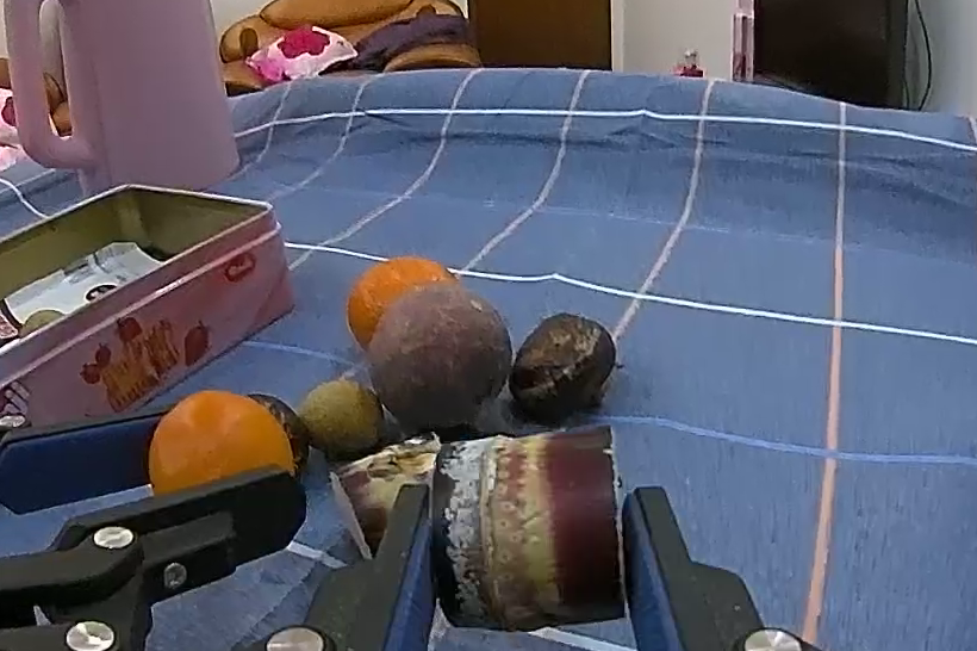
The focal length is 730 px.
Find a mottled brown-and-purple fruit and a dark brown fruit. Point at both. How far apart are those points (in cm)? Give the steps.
Mottled brown-and-purple fruit: at (441, 343), depth: about 22.0 cm
Dark brown fruit: at (566, 360), depth: about 23.9 cm
Difference across the image: about 3.9 cm
Depth difference = 23.9 - 22.0 = 1.9 cm
Total distance = sqrt(difference across the image^2 + depth difference^2) = sqrt(3.9^2 + 1.9^2) = 4.3 cm
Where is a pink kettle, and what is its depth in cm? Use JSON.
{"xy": [136, 11], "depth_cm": 44.9}
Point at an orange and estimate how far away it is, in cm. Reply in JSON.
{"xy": [216, 435], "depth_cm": 14.6}
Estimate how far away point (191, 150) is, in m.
0.517
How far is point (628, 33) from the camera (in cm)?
421.6
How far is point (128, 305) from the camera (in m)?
0.254
